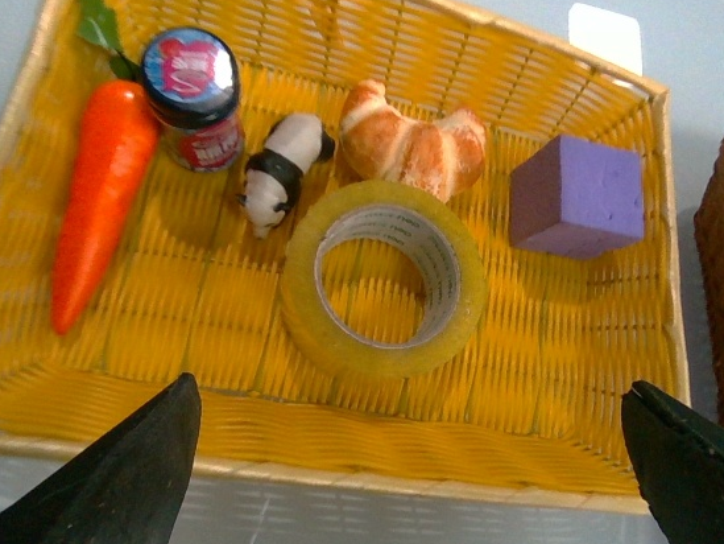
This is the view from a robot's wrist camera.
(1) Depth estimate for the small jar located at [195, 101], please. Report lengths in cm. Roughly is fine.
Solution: ~25cm
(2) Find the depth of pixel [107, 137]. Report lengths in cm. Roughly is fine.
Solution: ~28cm
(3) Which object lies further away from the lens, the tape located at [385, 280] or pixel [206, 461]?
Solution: The tape located at [385, 280]
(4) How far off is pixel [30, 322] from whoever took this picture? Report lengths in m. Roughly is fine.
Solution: ~0.26m
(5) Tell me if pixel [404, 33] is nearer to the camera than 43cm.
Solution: Yep
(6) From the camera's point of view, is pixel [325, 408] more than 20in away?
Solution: Nope
